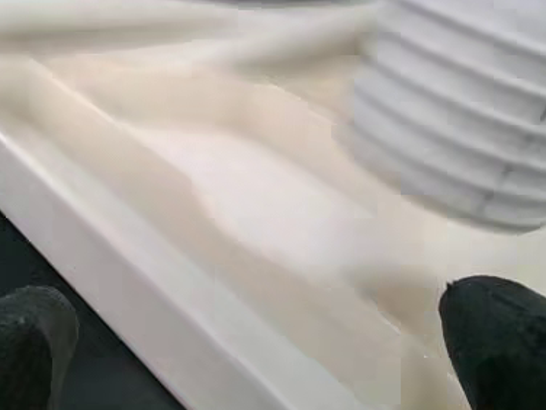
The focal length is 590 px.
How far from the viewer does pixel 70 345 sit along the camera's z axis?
0.10 m

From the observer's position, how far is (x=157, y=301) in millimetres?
149

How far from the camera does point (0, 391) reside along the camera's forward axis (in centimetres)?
6.7

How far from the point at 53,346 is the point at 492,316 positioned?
6.5cm

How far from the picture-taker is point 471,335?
9.2 centimetres

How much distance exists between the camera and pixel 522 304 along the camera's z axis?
3.38 inches

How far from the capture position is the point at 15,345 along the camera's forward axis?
73 mm

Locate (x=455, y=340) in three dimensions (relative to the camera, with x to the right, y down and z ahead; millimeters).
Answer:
(30, 23, 99)

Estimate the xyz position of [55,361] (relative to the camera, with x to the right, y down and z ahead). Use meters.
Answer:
(-0.033, 0.024, 0.086)

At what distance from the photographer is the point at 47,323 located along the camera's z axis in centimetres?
8.3

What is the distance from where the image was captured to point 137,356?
17.3 centimetres

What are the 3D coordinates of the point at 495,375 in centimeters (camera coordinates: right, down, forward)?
(3.1, 2.4, 8.4)

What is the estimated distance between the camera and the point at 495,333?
8.5cm
